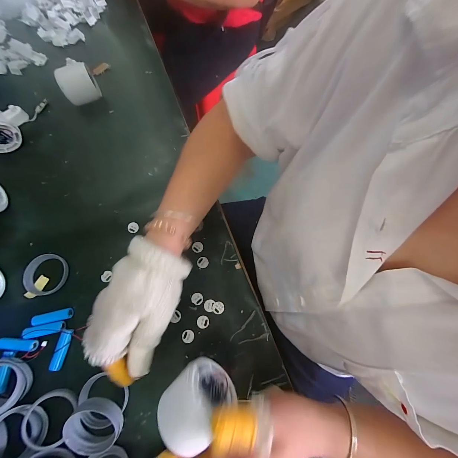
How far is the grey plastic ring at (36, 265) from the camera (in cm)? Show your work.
Edges: (22, 274), (68, 274)
Physical span ≈ 6.9 cm
Apparent span = 68 - 22 = 46 px
Focal length ≈ 230 px
Distance = focal length * physical span / apparent span = 230 * 6.9 / 46 = 34.5 cm
